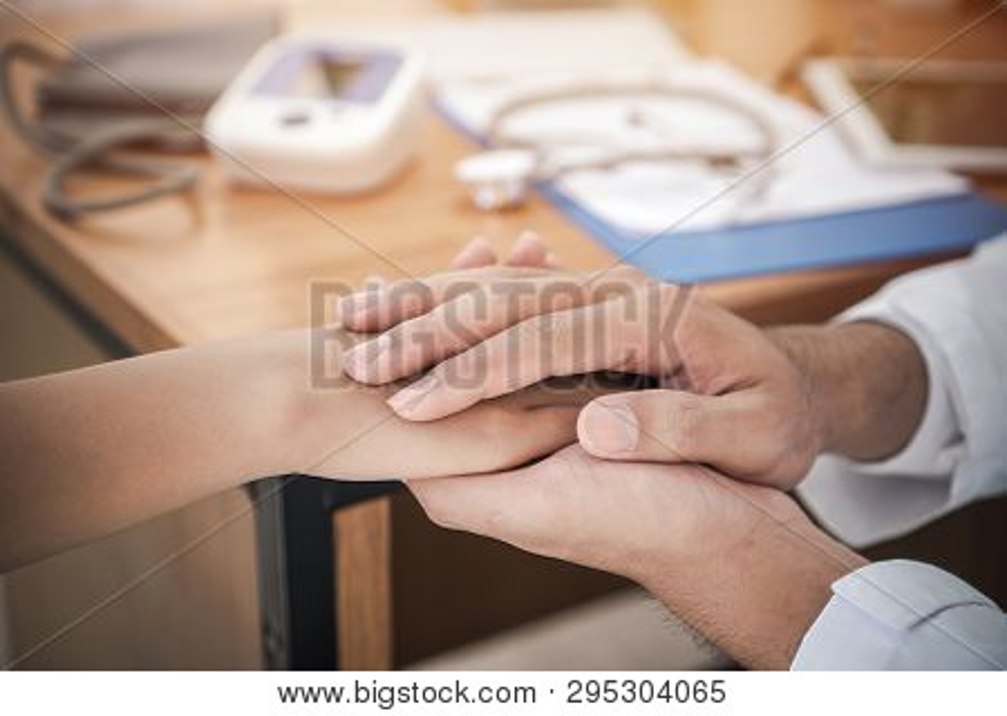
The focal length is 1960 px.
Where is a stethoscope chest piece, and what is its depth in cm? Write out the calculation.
Position in the image: (497, 177)
Edge pixels: (462, 182), (533, 171)
Apparent span = sqrt((533 - 462)^2 + (182 - 171)^2) = 72 px
Actual span: about 5.0 cm
Depth = focal length * actual span / apparent span = 1960 * 5.0 / 72 = 136.1 cm
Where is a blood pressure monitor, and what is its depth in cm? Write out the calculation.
Position in the image: (318, 115)
Edge pixels: (206, 133), (421, 99)
Apparent span = sqrt((421 - 206)^2 + (133 - 99)^2) = 218 px
Actual span: about 15.6 cm
Depth = focal length * actual span / apparent span = 1960 * 15.6 / 218 = 140.3 cm
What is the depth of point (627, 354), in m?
1.127
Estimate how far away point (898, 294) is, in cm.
125.2
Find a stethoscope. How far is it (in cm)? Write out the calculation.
Position in the image: (544, 164)
Edge pixels: (455, 166), (770, 128)
Apparent span = sqrt((770 - 455)^2 + (166 - 128)^2) = 317 px
Actual span: about 22.1 cm
Depth = focal length * actual span / apparent span = 1960 * 22.1 / 317 = 136.6 cm
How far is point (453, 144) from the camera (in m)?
1.480
